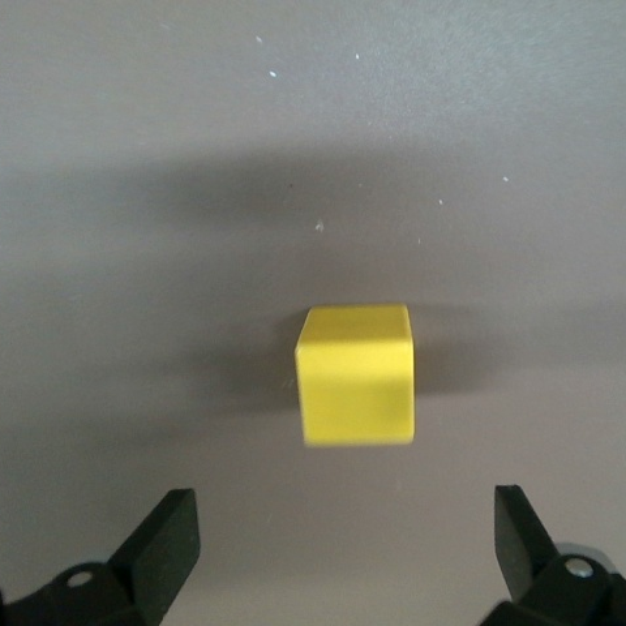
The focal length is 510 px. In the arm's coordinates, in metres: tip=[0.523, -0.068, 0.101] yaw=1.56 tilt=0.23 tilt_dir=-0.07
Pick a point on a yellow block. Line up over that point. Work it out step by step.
Yellow block: pixel (355, 351)
Where the gripper would land: (355, 406)
Offset right in the picture ≈ 0.001 m
Offset up in the picture ≈ 0.026 m
Picture right, in the arm's axes = (cos(yaw), sin(yaw)) = (cos(1.56), sin(1.56)) = (0.011, 1.000)
Picture up, in the arm's axes = (-sin(yaw), cos(yaw)) = (-1.000, 0.011)
Move = offset right · picture right + offset up · picture up = 0.001 · (0.011, 1.000) + 0.026 · (-1.000, 0.011) = (-0.026, 0.001) m
Target = tip + move = (0.523, -0.068) + (-0.026, 0.001) = (0.497, -0.067) m
Distance to move = √((-0.026)² + 0.001²) = 0.026 m
Already lined up (within 0.02 m)? 0.026 ≥ 0.02, so no
